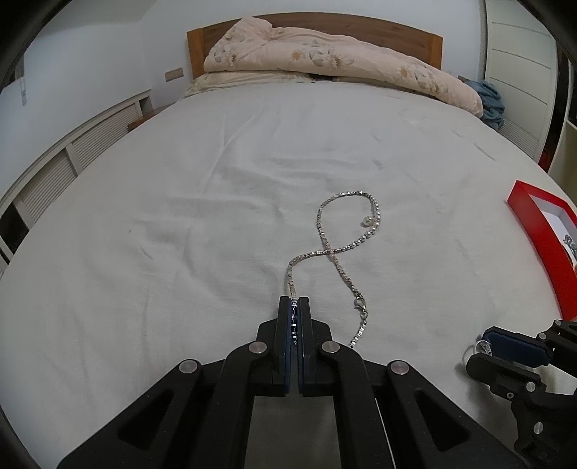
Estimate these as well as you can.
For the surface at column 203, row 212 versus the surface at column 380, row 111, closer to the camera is the surface at column 203, row 212.
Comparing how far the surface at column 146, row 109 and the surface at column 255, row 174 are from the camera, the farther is the surface at column 146, row 109.
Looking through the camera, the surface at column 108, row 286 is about 14 cm away.
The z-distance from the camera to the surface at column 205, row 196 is 22 cm.
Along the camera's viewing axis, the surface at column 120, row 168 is 33 cm out.
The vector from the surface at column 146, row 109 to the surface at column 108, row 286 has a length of 194 cm.
